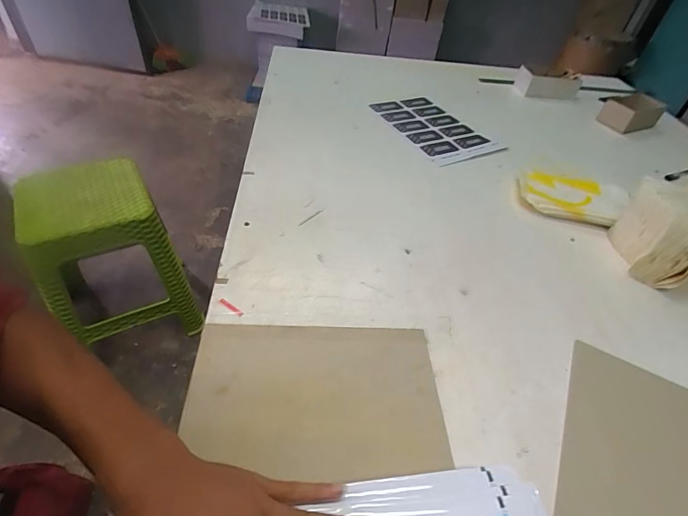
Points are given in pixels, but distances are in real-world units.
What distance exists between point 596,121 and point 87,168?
1.405 metres

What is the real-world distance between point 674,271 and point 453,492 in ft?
1.722

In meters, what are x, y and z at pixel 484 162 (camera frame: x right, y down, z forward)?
(0.302, -0.207, 0.826)

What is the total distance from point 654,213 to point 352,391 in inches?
21.84

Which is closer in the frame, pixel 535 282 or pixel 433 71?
pixel 535 282

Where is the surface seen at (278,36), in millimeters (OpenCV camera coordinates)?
(-371, -1250, 2165)

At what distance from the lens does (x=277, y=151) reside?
0.853 meters

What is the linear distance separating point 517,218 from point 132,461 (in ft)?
2.220

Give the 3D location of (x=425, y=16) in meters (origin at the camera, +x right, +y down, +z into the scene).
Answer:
(0.366, -1.089, 1.728)

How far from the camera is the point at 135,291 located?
1.329 m

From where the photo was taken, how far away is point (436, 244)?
637 millimetres

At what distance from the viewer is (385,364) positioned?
468 mm

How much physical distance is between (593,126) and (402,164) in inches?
23.77

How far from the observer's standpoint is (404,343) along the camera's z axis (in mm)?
495

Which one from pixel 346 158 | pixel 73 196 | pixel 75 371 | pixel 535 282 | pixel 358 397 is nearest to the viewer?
pixel 75 371

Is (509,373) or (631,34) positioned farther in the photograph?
(631,34)

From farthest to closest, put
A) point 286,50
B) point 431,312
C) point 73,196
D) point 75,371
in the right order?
point 286,50 > point 73,196 > point 431,312 > point 75,371

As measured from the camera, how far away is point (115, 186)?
1.033 m

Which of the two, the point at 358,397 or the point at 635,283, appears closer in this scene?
the point at 358,397

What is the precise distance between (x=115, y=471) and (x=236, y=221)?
0.416m

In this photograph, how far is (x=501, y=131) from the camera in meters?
1.086

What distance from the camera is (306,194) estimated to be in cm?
68.4

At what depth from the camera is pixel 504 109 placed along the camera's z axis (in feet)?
3.529
